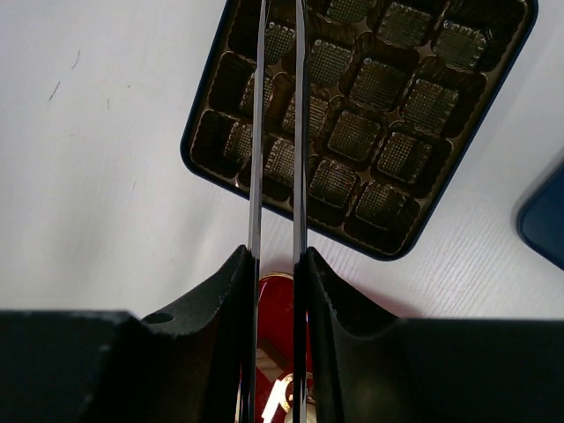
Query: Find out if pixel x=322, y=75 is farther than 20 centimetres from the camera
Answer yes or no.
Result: Yes
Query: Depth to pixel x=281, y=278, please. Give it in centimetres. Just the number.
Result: 30.8
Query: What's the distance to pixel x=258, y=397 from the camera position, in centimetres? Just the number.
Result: 34.1
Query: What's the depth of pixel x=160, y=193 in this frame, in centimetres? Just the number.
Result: 33.2
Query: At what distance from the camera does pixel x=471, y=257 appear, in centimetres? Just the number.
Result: 27.2
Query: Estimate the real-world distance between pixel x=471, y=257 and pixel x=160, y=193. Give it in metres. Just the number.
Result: 0.280
